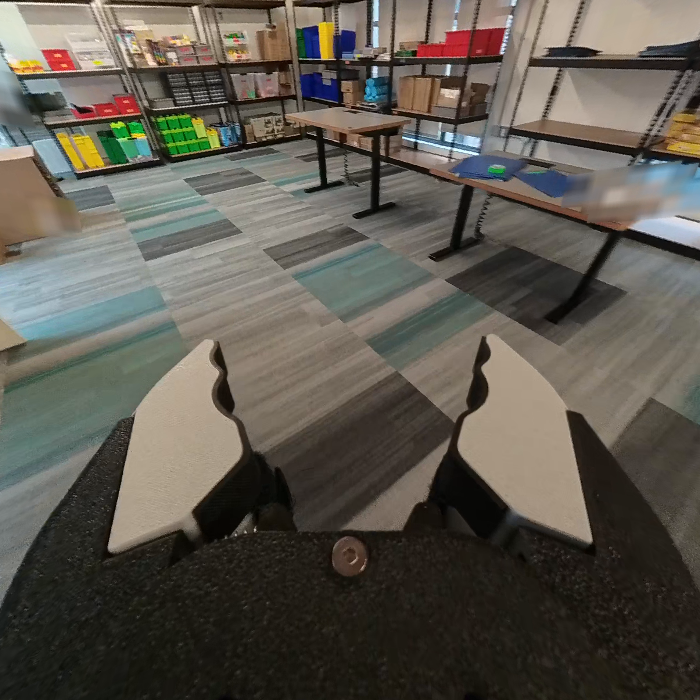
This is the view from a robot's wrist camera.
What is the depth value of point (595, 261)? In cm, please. 182.1 cm.
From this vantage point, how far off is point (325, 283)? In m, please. 2.356 m.
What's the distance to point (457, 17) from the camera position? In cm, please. 363.6 cm.
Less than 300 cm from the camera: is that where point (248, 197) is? No.
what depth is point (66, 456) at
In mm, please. 1386 mm.
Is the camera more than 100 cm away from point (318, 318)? Yes.
